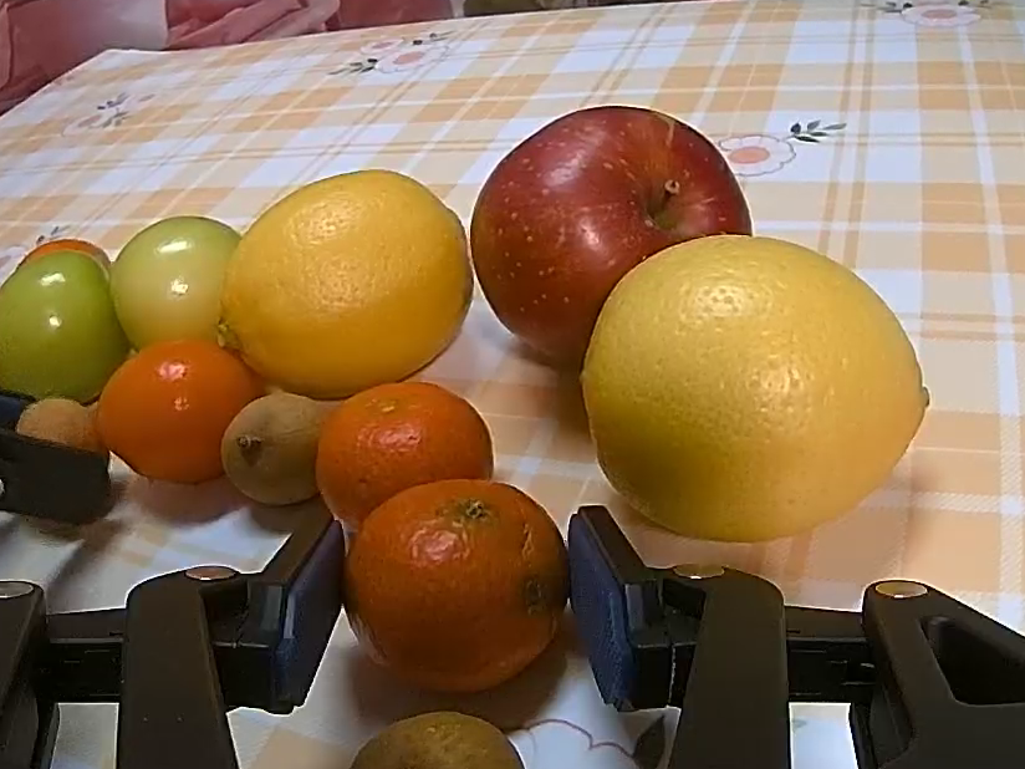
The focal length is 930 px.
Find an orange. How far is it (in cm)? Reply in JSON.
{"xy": [459, 570], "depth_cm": 13.1}
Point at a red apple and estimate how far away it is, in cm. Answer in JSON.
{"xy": [605, 188], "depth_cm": 19.6}
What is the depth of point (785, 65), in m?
0.356
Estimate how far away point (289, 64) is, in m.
0.523
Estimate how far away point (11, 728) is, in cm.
6.7
